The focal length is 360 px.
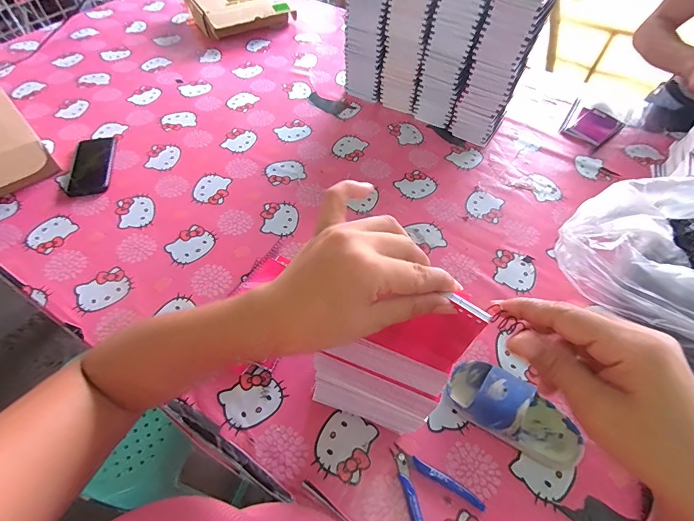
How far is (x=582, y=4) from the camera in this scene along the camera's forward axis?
1334mm

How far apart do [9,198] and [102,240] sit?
251 mm

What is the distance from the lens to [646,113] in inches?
37.97

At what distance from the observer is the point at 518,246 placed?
26.17 inches

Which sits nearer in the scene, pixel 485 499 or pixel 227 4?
pixel 485 499

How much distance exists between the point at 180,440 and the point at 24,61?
3.550 feet

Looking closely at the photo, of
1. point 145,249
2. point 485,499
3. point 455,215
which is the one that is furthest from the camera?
point 455,215

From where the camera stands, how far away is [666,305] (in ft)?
1.483

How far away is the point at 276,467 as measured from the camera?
45.2cm

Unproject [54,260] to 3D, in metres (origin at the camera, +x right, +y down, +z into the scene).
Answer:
(-0.514, 0.001, 0.628)

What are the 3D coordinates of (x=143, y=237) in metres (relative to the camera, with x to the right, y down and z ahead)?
(-0.376, -0.042, 0.661)

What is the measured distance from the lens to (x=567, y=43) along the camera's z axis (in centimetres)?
144.7

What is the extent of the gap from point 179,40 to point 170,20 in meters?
0.119

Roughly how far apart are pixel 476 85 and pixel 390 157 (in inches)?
8.96

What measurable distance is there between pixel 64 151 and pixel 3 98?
0.136m

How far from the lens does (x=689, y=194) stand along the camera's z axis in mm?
543

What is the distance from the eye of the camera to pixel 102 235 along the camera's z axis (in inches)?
26.04

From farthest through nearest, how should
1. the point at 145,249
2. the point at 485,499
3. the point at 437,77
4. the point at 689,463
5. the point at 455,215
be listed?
the point at 437,77, the point at 455,215, the point at 145,249, the point at 485,499, the point at 689,463

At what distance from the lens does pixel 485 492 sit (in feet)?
1.454

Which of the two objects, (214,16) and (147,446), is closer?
(147,446)

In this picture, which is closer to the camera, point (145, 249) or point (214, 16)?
point (145, 249)

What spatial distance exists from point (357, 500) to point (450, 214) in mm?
509

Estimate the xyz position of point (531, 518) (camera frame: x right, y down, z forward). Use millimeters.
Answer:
(223, 311, 432)
